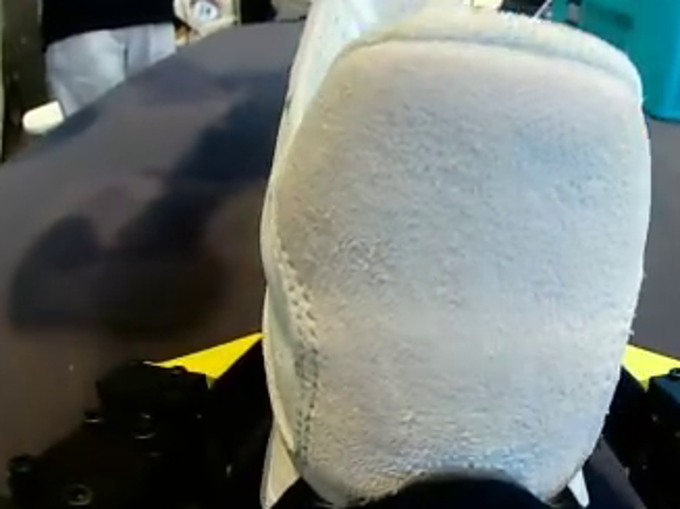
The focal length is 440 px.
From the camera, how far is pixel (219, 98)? Close to 16.5 in.
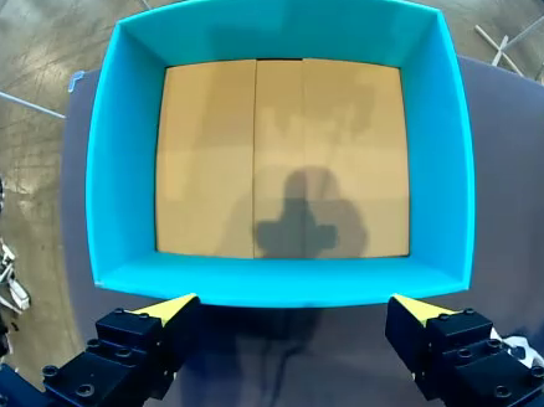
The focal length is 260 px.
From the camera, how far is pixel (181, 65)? Close to 13.6 in.
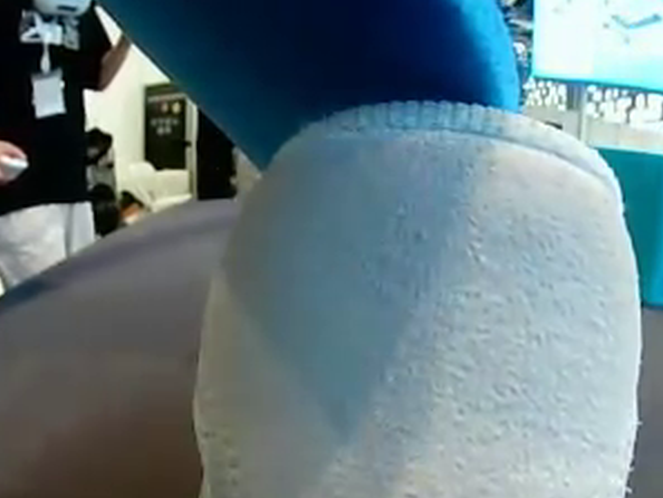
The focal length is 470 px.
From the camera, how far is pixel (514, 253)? Close to 2.1 in.
